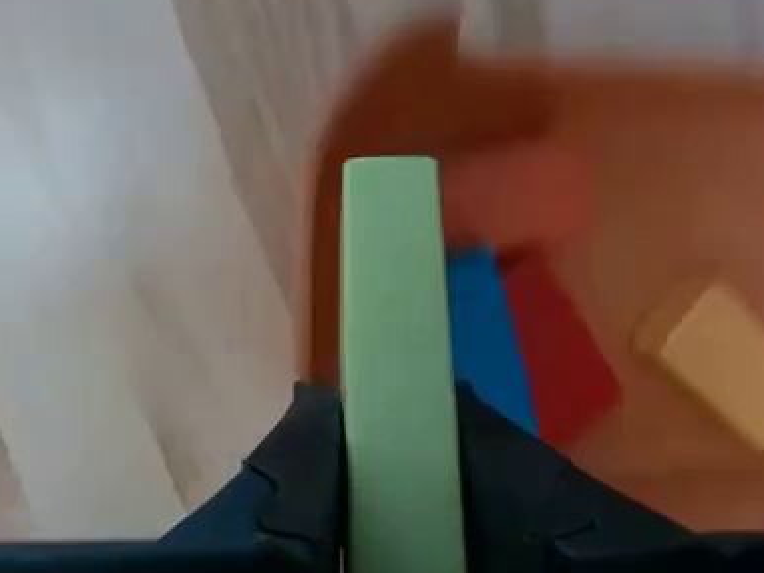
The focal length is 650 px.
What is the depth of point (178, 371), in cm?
19.8
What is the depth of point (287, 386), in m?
0.206
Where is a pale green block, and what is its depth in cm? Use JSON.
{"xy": [406, 556], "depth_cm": 7.5}
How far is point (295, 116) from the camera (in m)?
0.191
